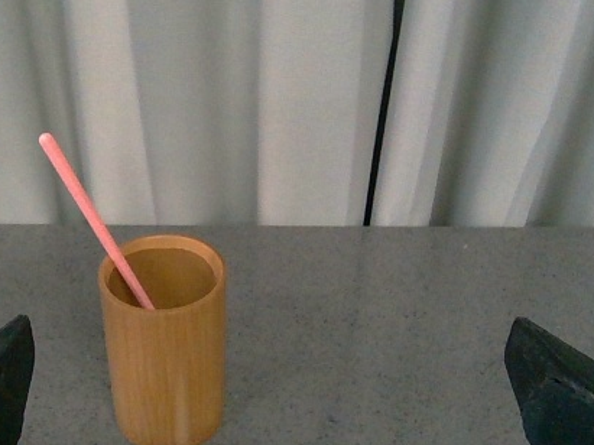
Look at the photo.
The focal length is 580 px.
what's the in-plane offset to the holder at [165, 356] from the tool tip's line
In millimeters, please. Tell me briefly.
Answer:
Roughly 36 mm to the left and 179 mm down.
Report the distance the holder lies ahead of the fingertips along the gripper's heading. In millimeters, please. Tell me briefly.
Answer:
The holder: 173 mm.
